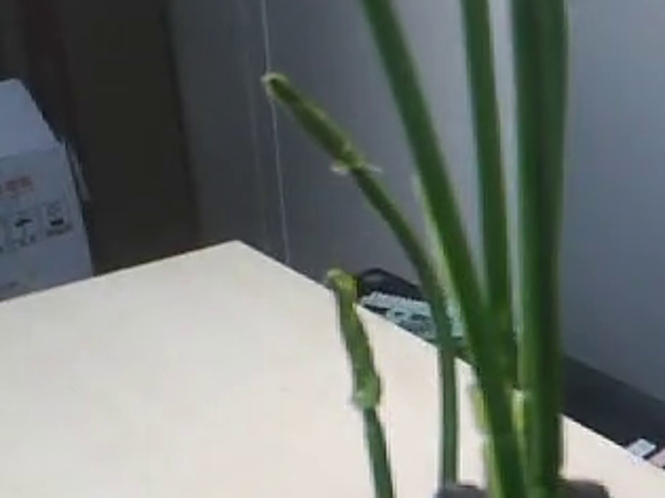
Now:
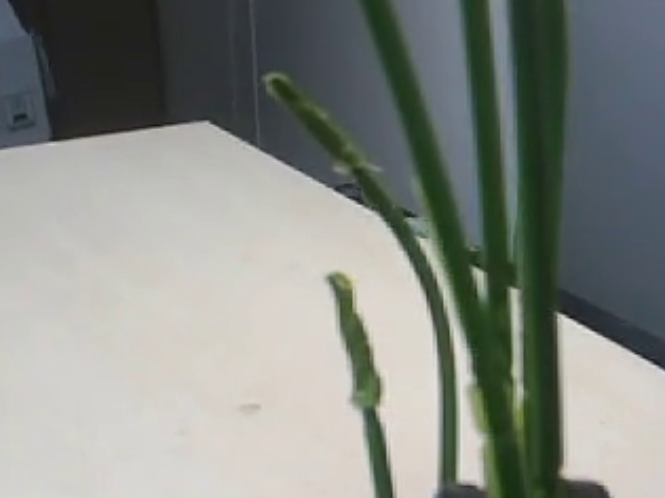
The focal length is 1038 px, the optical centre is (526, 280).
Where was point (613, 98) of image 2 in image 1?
[621, 186]
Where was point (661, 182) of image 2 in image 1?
out of view
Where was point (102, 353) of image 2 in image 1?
out of view
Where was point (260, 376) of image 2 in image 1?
out of view
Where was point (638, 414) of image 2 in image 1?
out of view
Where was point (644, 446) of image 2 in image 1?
out of view
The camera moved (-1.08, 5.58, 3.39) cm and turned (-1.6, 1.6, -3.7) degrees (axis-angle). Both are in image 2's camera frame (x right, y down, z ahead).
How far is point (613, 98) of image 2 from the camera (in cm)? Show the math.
In image 1: (621, 186)
Lens distortion: small
Without the rotation = (621, 186) rotated by (1.6, -1.6, 3.7) degrees = (599, 162)
Parallax in y = 162 - 98 = 64 px
Pixels from centre = 162 - 280 = -118 px
Depth = (focal length × move down - pixels from centre × move ahead) / parallax = (1038 × 5.58 - (-118) × 3.39) / 64 = (5792.04 - (-400.02)) / 64 = 6192.06 / 64 = 96.8 cm
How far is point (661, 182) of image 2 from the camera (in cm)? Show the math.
In image 1: out of view, so can't triangulate
Estimated depth ≈ 93.5 cm
